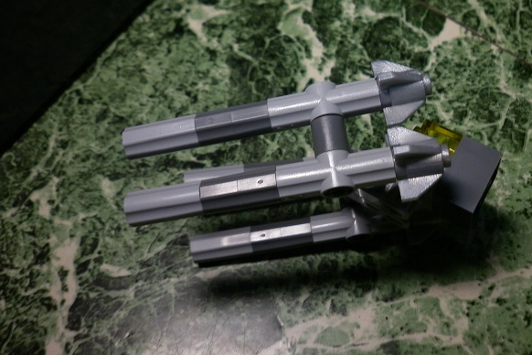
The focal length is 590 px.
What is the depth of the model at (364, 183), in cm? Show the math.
Edges: (129, 224), (463, 135)
True span ~ 8.2 cm
Apparent span = sqrt((463 - 129)**2 + (224 - 135)**2) = 346 px
Depth = focal length * true span / apparent span = 590 * 8.2 / 346 = 14.0 cm
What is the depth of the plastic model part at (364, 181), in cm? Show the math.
Edges: (129, 223), (461, 134)
True span ~ 8.1 cm
Apparent span = sqrt((461 - 129)**2 + (223 - 134)**2) = 344 px
Depth = focal length * true span / apparent span = 590 * 8.1 / 344 = 13.9 cm
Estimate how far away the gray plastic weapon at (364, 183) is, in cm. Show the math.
Edges: (128, 222), (460, 134)
True span ~ 8.1 cm
Apparent span = sqrt((460 - 128)**2 + (222 - 134)**2) = 343 px
Depth = focal length * true span / apparent span = 590 * 8.1 / 343 = 13.9 cm
